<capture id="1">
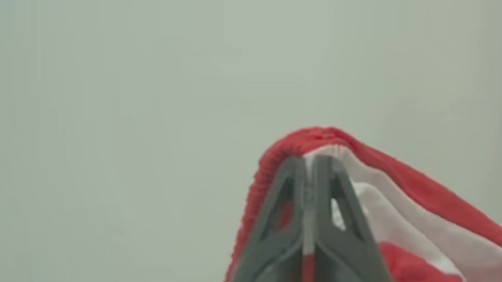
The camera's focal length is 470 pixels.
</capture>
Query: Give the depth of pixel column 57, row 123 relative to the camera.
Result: 384 mm
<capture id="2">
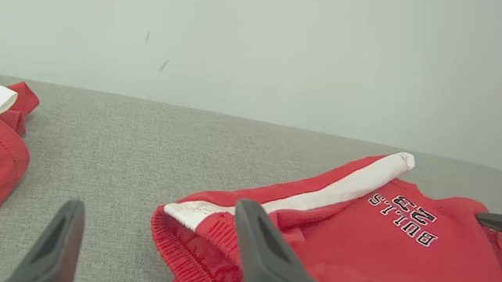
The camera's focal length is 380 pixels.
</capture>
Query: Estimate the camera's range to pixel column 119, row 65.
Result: 547 mm
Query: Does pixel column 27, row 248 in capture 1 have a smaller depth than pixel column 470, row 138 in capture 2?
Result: yep
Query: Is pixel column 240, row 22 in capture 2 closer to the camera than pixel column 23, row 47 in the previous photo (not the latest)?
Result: nope
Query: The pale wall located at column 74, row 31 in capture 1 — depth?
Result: 382 mm
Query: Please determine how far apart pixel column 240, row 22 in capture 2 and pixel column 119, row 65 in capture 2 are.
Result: 183 mm
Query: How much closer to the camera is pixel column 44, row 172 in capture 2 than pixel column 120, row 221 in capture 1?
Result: 164 mm
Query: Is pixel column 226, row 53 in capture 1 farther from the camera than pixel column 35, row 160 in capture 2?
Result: yep
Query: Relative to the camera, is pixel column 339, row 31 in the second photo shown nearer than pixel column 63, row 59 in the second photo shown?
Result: nope
